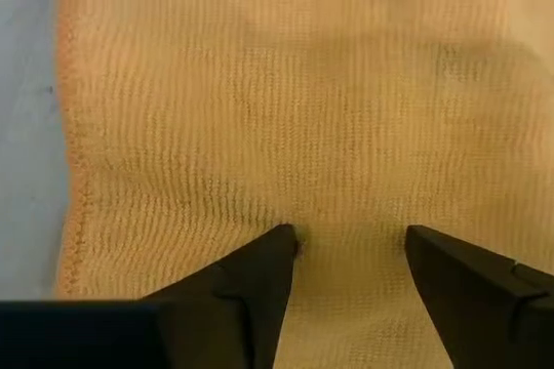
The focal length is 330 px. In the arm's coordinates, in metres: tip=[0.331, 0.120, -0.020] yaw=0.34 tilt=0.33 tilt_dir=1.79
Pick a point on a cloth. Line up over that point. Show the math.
Cloth: at (352, 119)
Going straight down, the gripper lands at: (340, 241)
Offset right in the image ≈ 0.003 m
Offset up in the image ≈ 0.039 m
Image right, in the arm's axes = (cos(yaw), sin(yaw)) = (cos(0.34), sin(0.34)) = (0.943, 0.333)
Image up, in the arm's axes = (-sin(yaw), cos(yaw)) = (-0.333, 0.943)
Move = offset right × image right + offset up × image up = 0.003 × (0.943, 0.333) + 0.039 × (-0.333, 0.943) = (-0.010, 0.038) m
New position = tip + move = (0.331, 0.120) + (-0.010, 0.038) = (0.321, 0.158) m
Length of the move = √((-0.010)² + 0.038²) = 0.039 m
Lined up before moving (within 0.02 m)? 0.039 ≥ 0.02, so no
